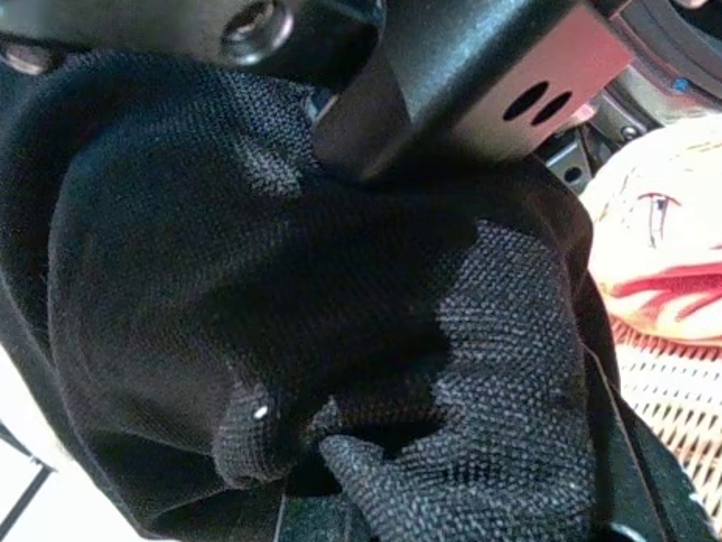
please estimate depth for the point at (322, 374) Its depth is about 7.7 cm.
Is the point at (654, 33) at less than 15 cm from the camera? no
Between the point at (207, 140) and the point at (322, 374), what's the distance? It comes to 3.6 cm.
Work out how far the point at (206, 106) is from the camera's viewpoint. Roughly 8.7 cm from the viewpoint.
